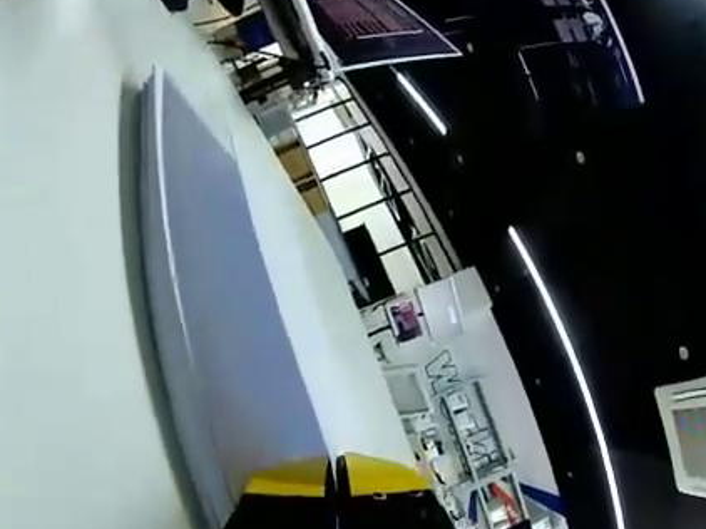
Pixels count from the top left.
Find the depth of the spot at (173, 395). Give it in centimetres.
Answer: around 8.9 centimetres
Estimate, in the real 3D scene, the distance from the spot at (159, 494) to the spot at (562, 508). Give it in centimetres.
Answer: around 618.4 centimetres
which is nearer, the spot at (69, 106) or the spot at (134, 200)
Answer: the spot at (69, 106)
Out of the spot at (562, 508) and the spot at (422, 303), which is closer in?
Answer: the spot at (422, 303)
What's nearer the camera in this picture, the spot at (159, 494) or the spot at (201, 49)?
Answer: the spot at (159, 494)
